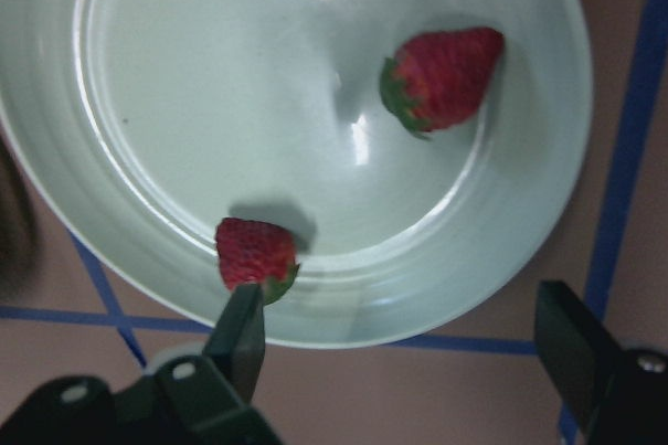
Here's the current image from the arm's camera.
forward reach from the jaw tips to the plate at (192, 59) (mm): 33
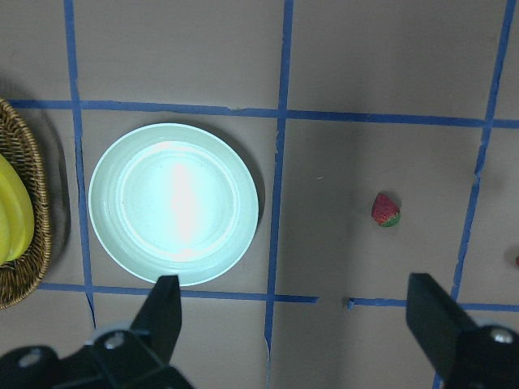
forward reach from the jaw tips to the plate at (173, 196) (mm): 296
